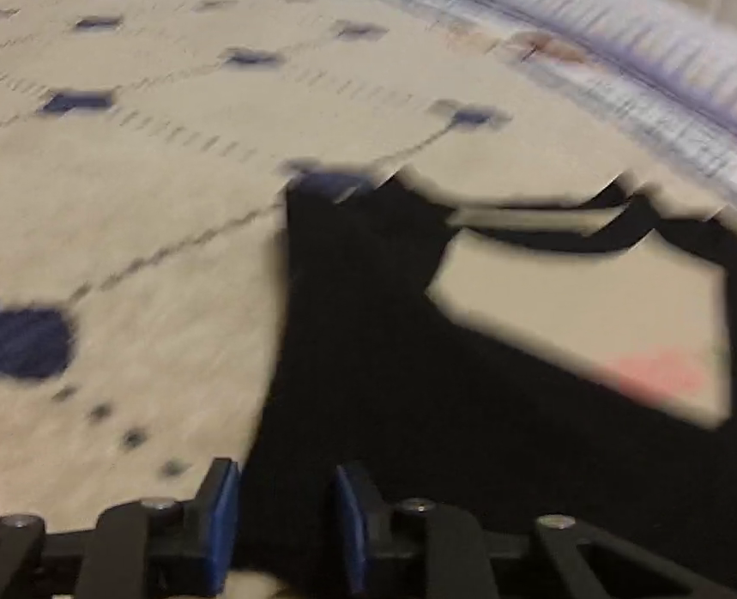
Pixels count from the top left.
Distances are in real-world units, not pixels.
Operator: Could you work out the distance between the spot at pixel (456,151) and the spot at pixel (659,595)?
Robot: 389 mm
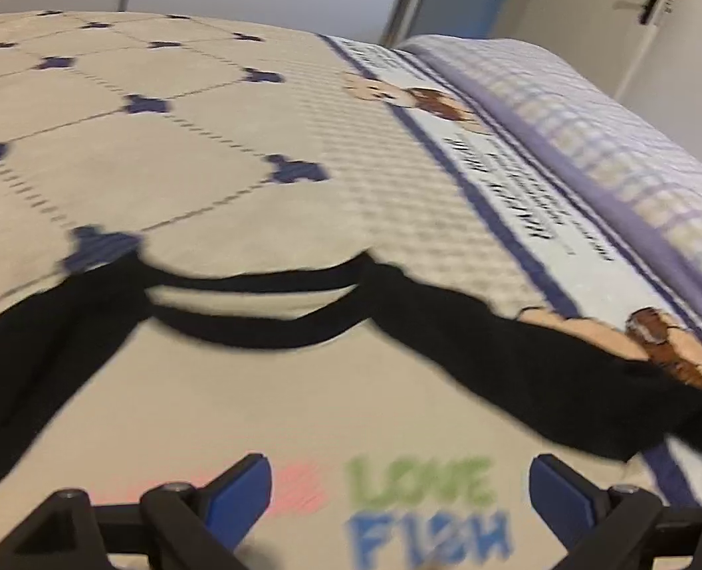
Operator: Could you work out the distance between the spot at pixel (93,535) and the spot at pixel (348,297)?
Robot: 230 mm
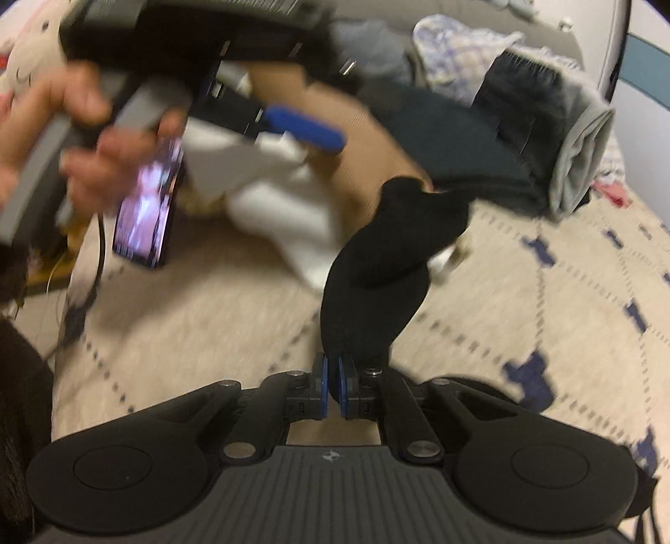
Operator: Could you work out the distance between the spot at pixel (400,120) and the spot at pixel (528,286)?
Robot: 276 mm
